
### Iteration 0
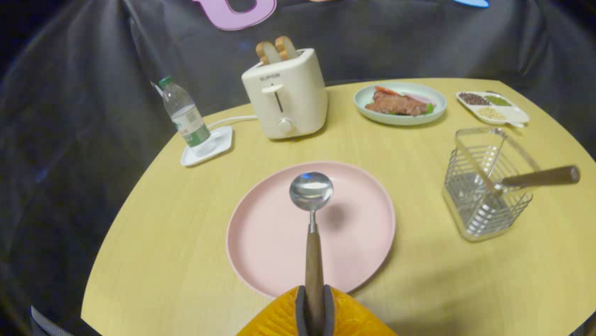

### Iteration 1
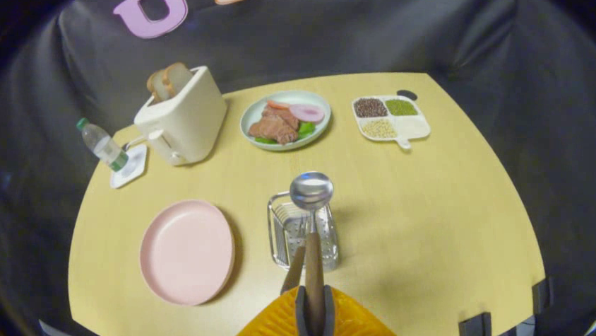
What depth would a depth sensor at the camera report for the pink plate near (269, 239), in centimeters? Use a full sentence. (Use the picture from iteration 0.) Measured from the camera, the pink plate near (269, 239) is 27.8 centimeters away.
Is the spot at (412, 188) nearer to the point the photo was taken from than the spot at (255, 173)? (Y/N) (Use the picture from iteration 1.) Y
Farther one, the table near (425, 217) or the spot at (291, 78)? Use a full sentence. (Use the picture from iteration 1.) Of the pair the table near (425, 217) and the spot at (291, 78), the one farther out is the spot at (291, 78).
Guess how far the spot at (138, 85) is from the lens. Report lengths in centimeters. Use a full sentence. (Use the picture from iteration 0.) The z-distance from the camera to the spot at (138, 85) is 73.6 centimeters.
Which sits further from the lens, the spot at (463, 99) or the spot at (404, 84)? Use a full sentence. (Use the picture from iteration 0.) Of the spot at (404, 84) and the spot at (463, 99), the one sitting further away is the spot at (404, 84).
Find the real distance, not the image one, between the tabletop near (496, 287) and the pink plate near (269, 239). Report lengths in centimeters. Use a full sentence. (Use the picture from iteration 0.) Between the tabletop near (496, 287) and the pink plate near (269, 239), the distance is 28.0 centimeters.
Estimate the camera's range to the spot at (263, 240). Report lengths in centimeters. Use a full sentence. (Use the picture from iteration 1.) The spot at (263, 240) is at a depth of 34.7 centimeters.
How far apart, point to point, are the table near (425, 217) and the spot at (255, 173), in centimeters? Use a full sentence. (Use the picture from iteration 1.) The table near (425, 217) and the spot at (255, 173) are 31.7 centimeters apart.
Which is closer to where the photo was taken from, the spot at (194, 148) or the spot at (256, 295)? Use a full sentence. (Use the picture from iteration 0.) Of the spot at (194, 148) and the spot at (256, 295), the shallower in depth is the spot at (256, 295).
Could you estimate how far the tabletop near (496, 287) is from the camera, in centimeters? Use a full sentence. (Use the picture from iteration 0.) The tabletop near (496, 287) is at a depth of 13.8 centimeters.
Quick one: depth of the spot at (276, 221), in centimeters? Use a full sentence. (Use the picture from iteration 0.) Measured from the camera, the spot at (276, 221) is 29.8 centimeters away.
